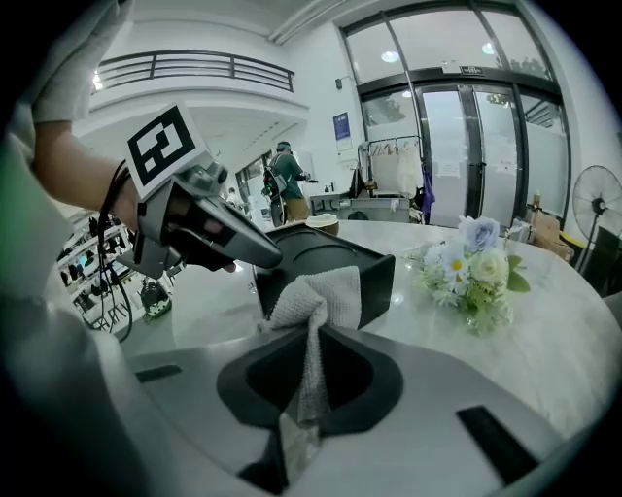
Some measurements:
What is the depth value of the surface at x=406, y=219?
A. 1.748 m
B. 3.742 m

A

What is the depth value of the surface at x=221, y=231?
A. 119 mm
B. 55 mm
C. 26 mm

A

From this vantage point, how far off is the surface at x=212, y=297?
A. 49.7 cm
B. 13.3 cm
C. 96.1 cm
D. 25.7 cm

D

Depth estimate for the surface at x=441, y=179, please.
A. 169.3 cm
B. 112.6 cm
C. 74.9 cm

A

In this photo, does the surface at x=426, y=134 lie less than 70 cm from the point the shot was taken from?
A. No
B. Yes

A

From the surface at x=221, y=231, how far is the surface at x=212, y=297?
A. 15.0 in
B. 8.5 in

B

